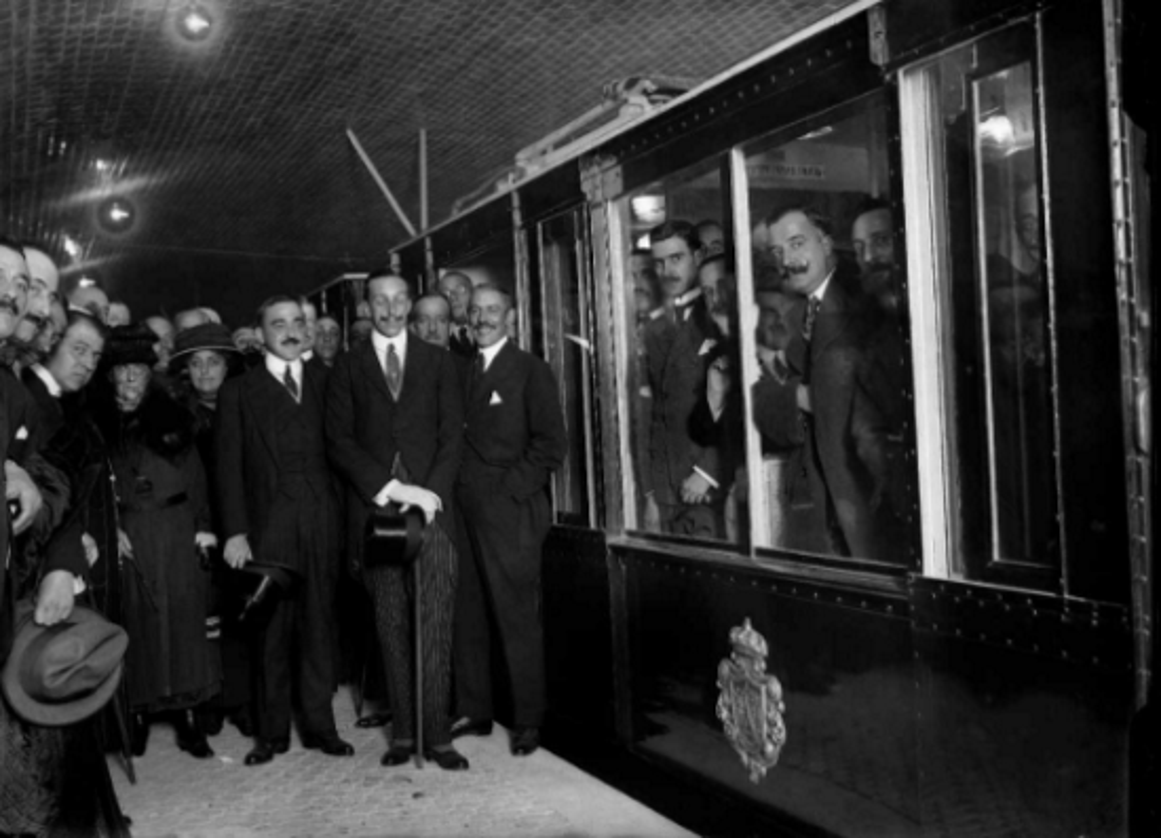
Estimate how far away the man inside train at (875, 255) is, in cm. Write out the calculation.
Opposite edges: (877, 197), (884, 310)
True span: about 33.5 cm
Apparent span = sqrt((884 - 877)^2 + (310 - 197)^2) = 113 px
Focal length: about 1180 px
Distance from the camera = focal length * true span / apparent span = 1180 * 33.5 / 113 = 349.8 cm
